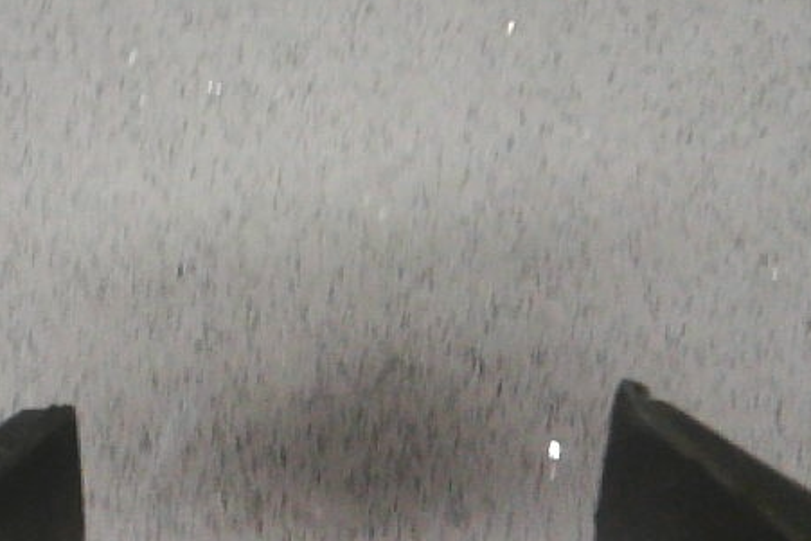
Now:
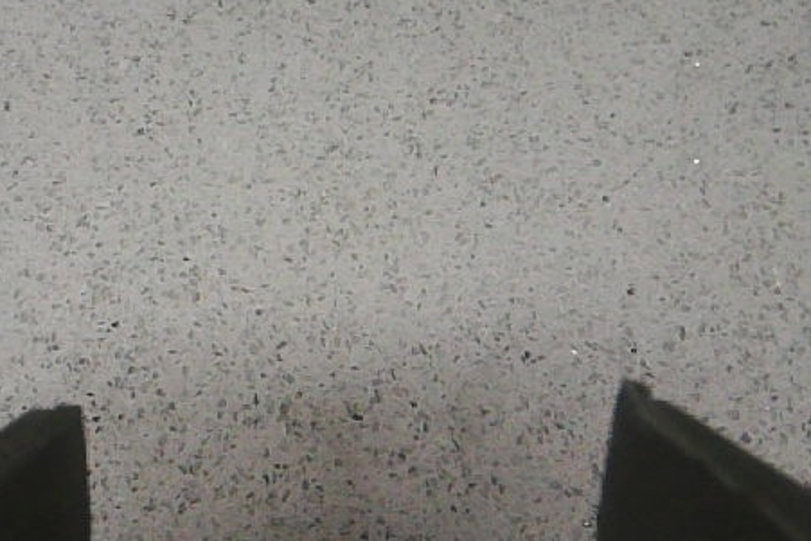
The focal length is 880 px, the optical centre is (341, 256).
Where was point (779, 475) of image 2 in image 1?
on the gripper
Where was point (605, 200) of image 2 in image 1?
hidden
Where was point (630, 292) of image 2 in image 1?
hidden
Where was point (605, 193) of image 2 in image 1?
hidden
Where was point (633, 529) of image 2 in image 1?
on the gripper
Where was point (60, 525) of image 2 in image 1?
on the gripper
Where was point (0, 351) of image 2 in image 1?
out of view
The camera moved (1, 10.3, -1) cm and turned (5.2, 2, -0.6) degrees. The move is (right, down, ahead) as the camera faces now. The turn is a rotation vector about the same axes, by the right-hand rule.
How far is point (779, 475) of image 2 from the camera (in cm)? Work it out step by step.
In image 1: it moves with the camera, so can't triangulate
Depth ≈ 8.6 cm
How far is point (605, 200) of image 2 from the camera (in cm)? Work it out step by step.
In image 1: hidden, so can't triangulate
Depth ≈ 29.6 cm
